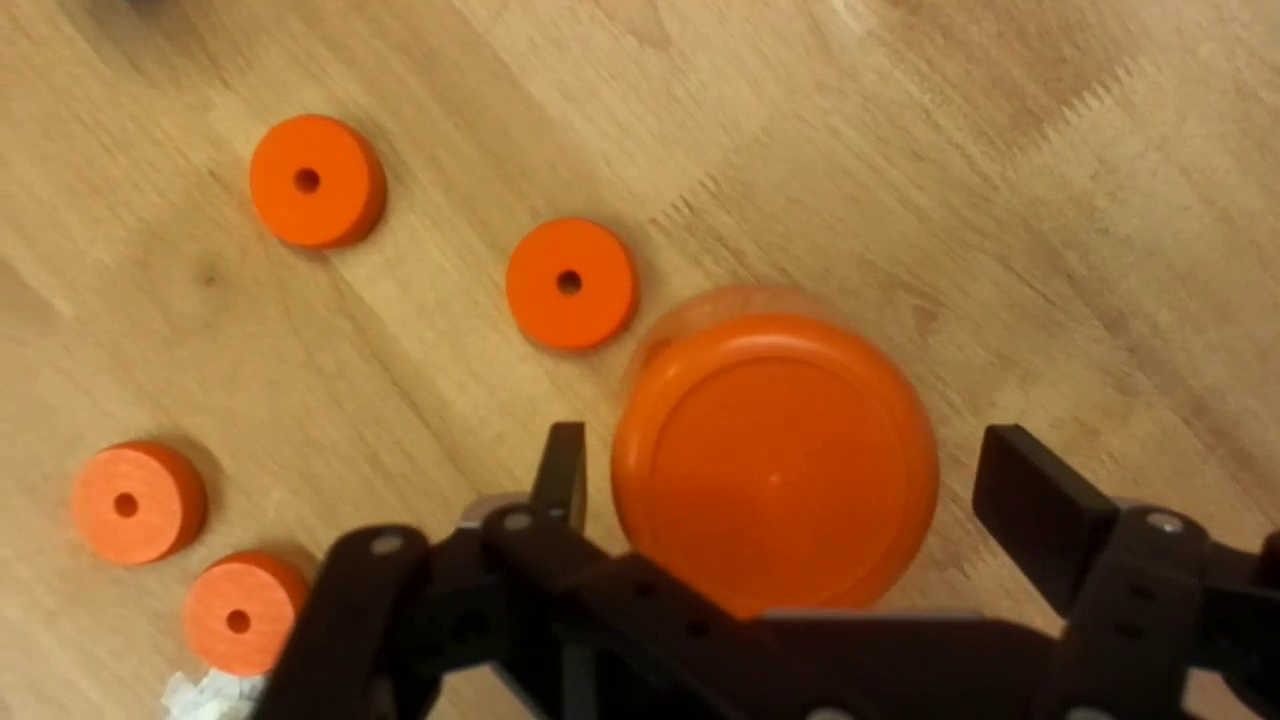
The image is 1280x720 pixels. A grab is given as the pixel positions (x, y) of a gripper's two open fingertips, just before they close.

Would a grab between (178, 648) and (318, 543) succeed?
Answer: Yes

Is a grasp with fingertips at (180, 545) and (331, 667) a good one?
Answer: No

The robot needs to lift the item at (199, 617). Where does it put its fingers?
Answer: [[178, 688], [327, 514]]

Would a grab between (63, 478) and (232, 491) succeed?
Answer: Yes

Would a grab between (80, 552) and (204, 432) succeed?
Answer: Yes

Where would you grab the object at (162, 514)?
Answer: [[65, 482], [231, 514]]

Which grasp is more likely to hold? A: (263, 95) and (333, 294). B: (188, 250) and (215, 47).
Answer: A

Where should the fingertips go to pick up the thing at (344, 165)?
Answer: [[303, 283], [347, 83]]

